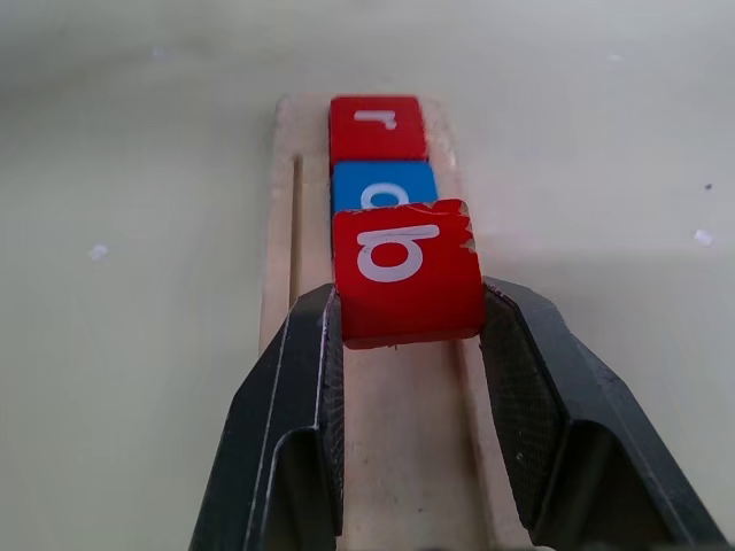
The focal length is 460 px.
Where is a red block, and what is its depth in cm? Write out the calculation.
Pixel: (407, 266)
Opposite edges: (337, 281), (478, 266)
Span in the image = √((478 - 337)² + (281 - 266)²) = 142 px
Actual span ≈ 3.0 cm
Distance = focal length · actual span / span in the image = 460 · 3.0 / 142 = 9.7 cm
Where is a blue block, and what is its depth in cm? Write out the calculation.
Pixel: (361, 184)
Opposite edges: (332, 187), (433, 177)
Span in the image = √((433 - 332)² + (187 - 177)²) = 101 px
Actual span ≈ 3.2 cm
Distance = focal length · actual span / span in the image = 460 · 3.2 / 101 = 14.6 cm
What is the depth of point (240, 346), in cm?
12.2
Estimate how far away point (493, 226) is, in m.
0.144
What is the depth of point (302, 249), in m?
0.133
